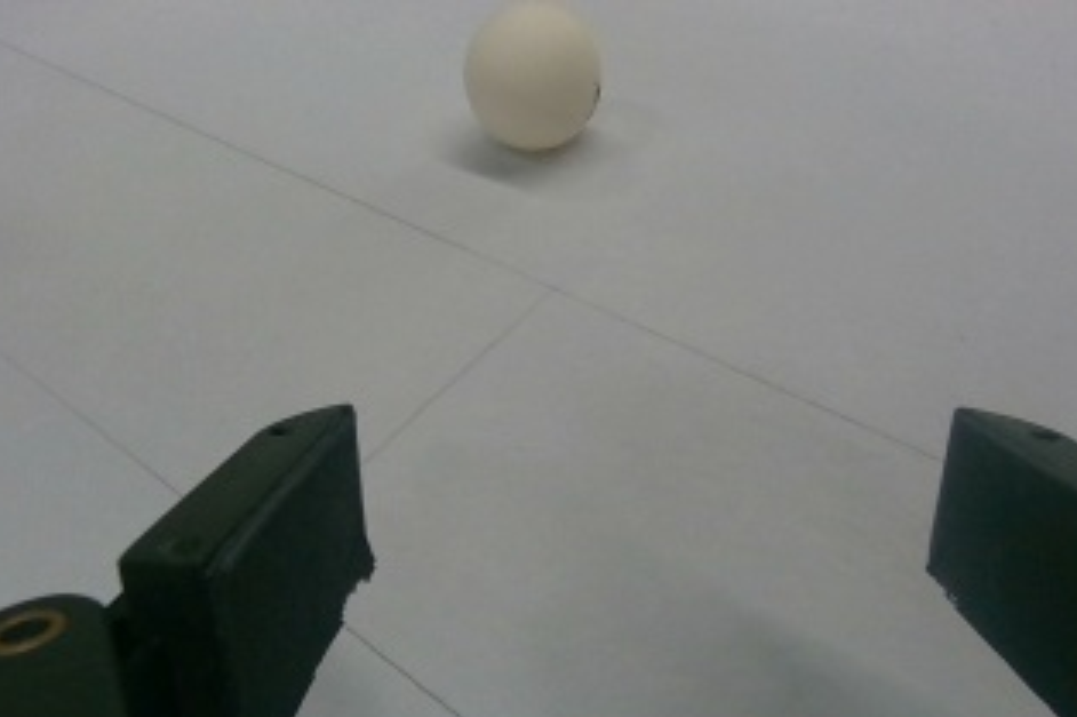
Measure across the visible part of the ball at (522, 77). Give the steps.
True span: about 3.8 cm
Edge pixels: (464, 77), (601, 77)
Span in pixels = 601 - 464 = 137 px
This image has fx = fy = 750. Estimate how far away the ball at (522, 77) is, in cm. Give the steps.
Depth = focal length * true span / span in pixels = 750 * 3.8 / 137 = 20.8 cm
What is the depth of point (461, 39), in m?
0.283
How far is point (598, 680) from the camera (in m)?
0.123
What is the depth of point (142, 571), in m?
0.063
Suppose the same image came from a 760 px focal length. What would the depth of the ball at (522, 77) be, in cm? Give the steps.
Depth = focal length * true span / span in pixels = 760 * 3.8 / 137 = 21.1 cm
